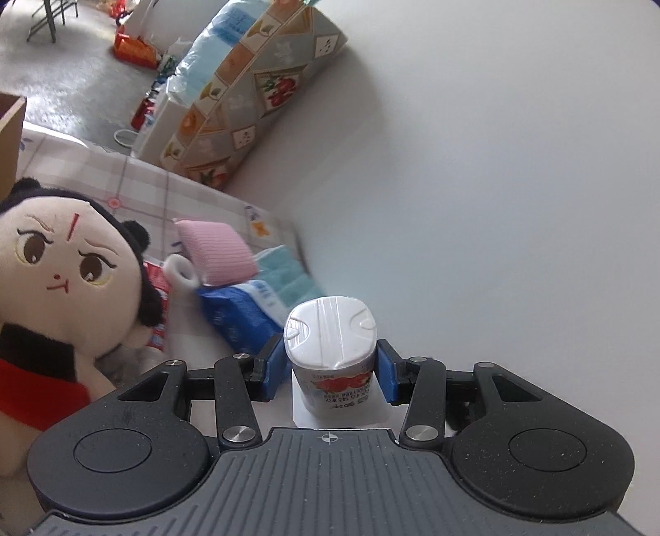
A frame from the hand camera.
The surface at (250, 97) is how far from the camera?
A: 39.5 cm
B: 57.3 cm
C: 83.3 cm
B
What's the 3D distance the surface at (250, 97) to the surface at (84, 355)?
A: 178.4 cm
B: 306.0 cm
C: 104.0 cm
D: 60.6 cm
D
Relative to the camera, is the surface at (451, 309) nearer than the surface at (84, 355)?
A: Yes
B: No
B
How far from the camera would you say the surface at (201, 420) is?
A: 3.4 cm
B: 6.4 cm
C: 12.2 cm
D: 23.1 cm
D
